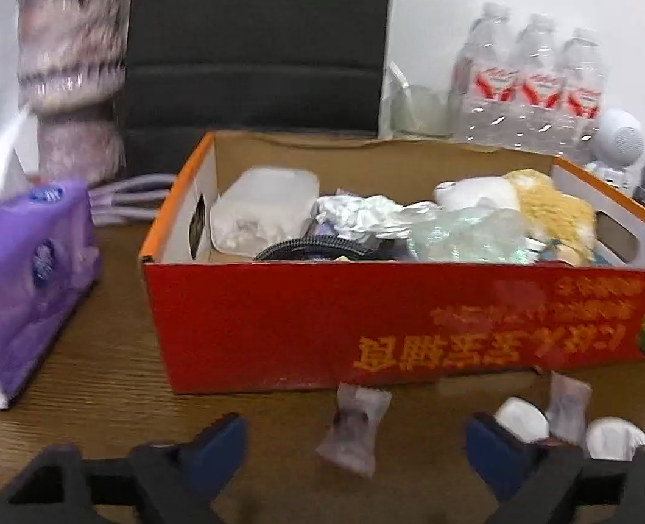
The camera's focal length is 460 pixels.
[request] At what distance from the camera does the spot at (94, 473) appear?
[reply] 3.2 in.
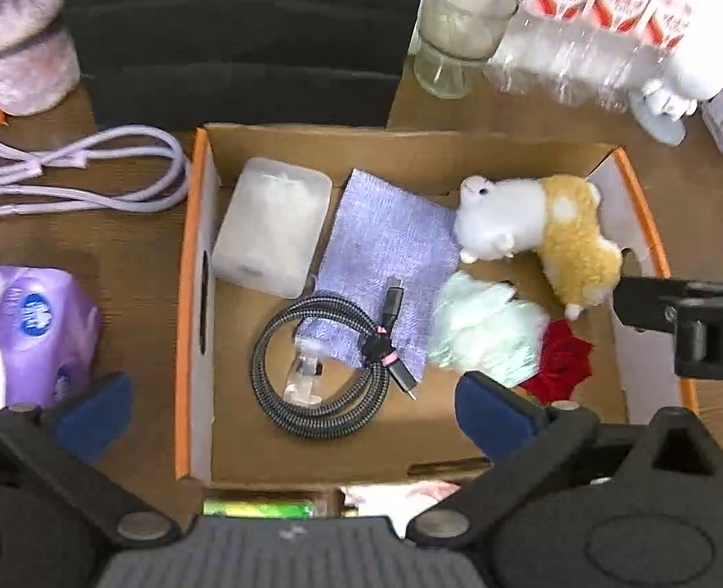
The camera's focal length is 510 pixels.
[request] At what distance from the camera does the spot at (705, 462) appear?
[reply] 2.9 in.
